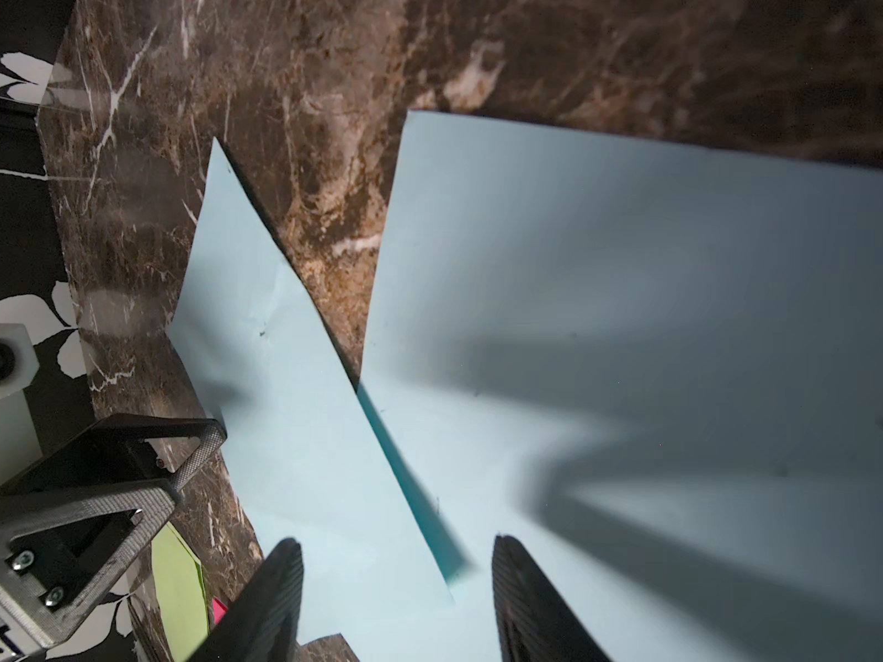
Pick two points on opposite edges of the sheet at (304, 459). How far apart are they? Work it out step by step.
Physical size ≈ 20.9 cm
Edges: (199, 215), (374, 619)
Size in pixels = √((374 - 199)² + (619 - 215)²) = 440 px
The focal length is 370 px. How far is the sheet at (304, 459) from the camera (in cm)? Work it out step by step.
Depth = focal length × physical size / size in pixels = 370 × 20.9 / 440 = 17.6 cm
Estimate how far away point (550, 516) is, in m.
0.10
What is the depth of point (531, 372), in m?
0.10
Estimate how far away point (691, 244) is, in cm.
7.0
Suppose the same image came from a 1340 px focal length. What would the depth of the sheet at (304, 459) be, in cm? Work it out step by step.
Depth = focal length × physical size / size in pixels = 1340 × 20.9 / 440 = 63.6 cm
